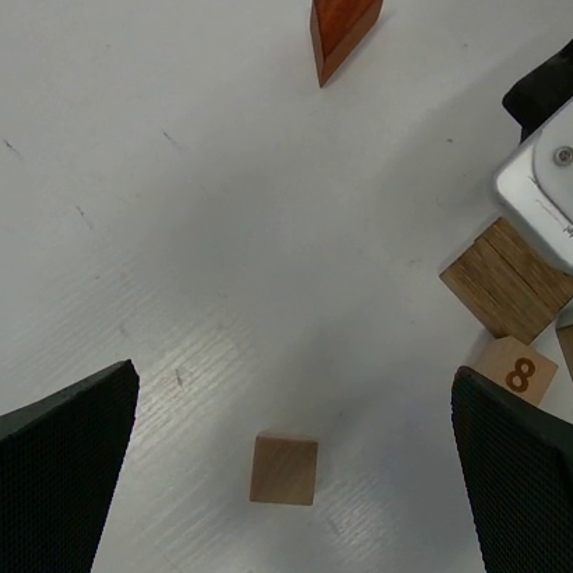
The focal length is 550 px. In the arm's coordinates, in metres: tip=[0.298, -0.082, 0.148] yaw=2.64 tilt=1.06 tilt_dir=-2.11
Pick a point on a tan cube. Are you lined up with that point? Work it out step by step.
Tan cube: pixel (515, 373)
Going straight down, the gripper lands at: (285, 392)
Offset right in the picture ≈ 0.115 m
Offset up in the picture ≈ 0.009 m
Picture right, in the arm's axes = (cos(yaw), sin(yaw)) = (cos(2.64), sin(2.64)) = (-0.877, 0.481)
Picture up, in the arm's axes = (-sin(yaw), cos(yaw)) = (-0.481, -0.877)
Move = offset right × picture right + offset up × picture up = 0.115 × (-0.877, 0.481) + 0.009 × (-0.481, -0.877) = (-0.105, 0.047) m
Goal = tip + move = (0.298, -0.082) + (-0.105, 0.047) = (0.193, -0.035) m
Length of the move = √((-0.105)² + 0.047²) = 0.115 m
Lined up (within 0.02 m)? 0.115 ≥ 0.02, so no
